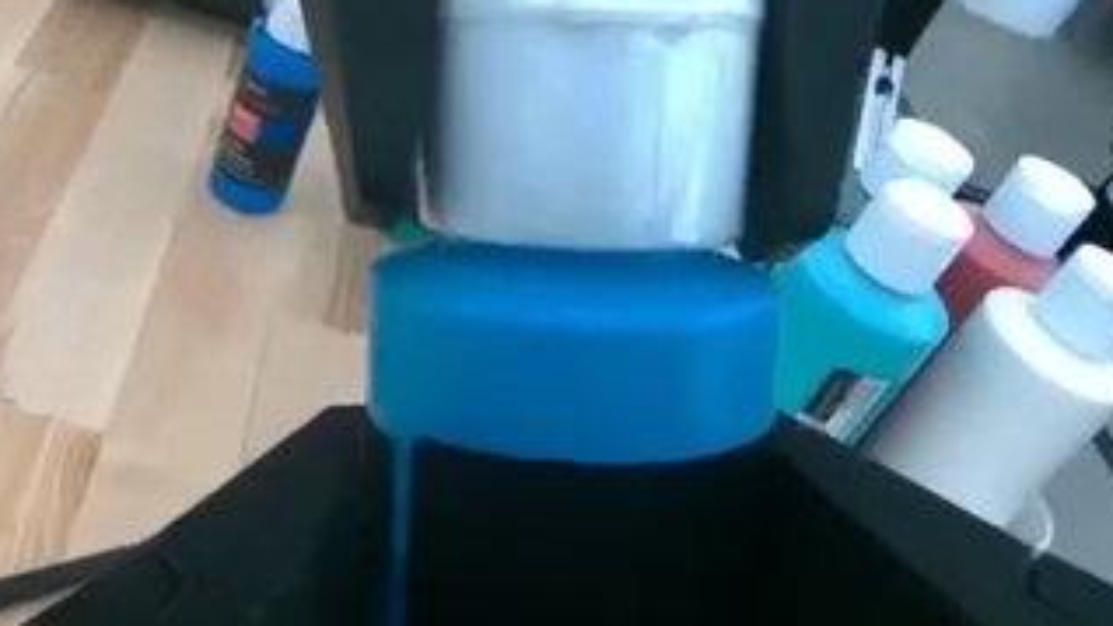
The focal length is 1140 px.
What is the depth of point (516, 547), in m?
0.083
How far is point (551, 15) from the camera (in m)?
0.080
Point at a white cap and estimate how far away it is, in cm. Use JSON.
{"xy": [1041, 201], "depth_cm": 36.3}
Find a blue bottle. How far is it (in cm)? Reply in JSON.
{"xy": [862, 309], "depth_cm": 31.1}
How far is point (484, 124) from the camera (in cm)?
8.3
